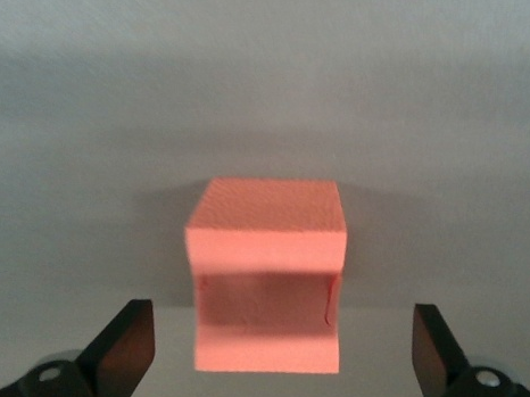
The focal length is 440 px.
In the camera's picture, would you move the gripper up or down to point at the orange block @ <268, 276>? up
